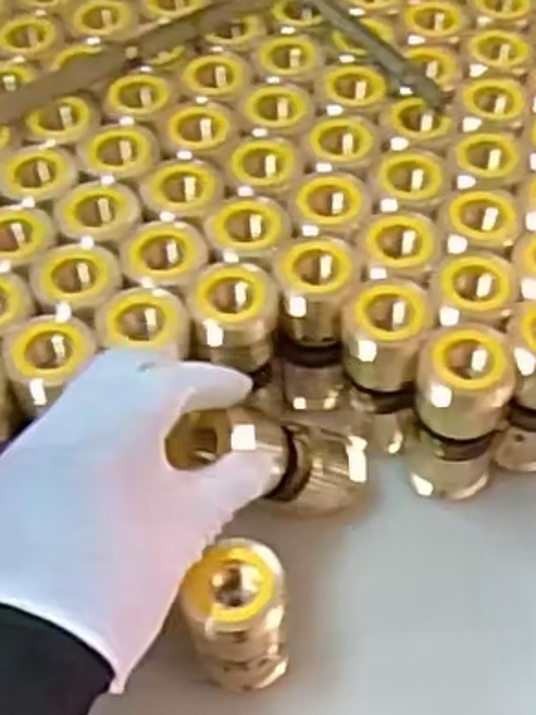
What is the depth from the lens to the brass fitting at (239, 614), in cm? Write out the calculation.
Edges: (233, 538), (233, 690)
True size across the view: about 6.3 cm
Size in the image = 690 - 538 = 152 px
Focal length: about 1040 px
Distance = focal length * true size / size in the image = 1040 * 6.3 / 152 = 43.1 cm
